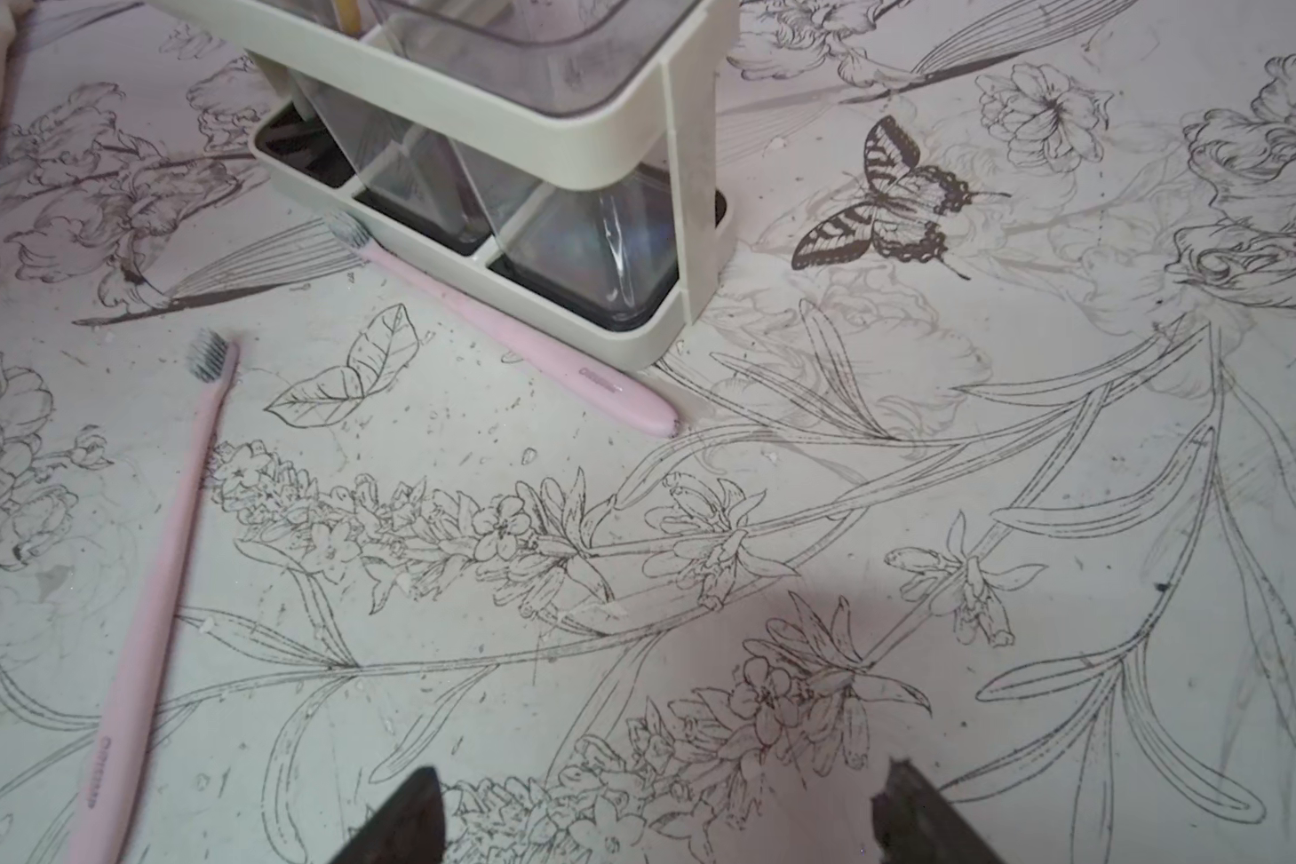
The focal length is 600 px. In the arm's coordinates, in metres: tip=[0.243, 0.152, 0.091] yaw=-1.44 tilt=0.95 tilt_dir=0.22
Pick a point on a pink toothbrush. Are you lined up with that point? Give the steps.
Pink toothbrush: at (126, 718)
Going straight down, the gripper lands at: (700, 801)
Gap right in the picture ≈ -0.179 m
Gap up in the picture ≈ 0.020 m
Picture right, in the arm's axes = (cos(yaw), sin(yaw)) = (cos(-1.44), sin(-1.44)) = (0.130, -0.991)
Picture up, in the arm's axes = (-sin(yaw), cos(yaw)) = (0.991, 0.130)
Move = gap right × picture right + gap up × picture up = -0.179 × (0.130, -0.991) + 0.020 × (0.991, 0.130) = (-0.003, 0.180) m
Goal = tip + move = (0.243, 0.152) + (-0.003, 0.180) = (0.240, 0.332) m
Length of the move = √((-0.003)² + 0.180²) = 0.180 m
Lined up (within 0.02 m)? 0.180 ≥ 0.02, so no
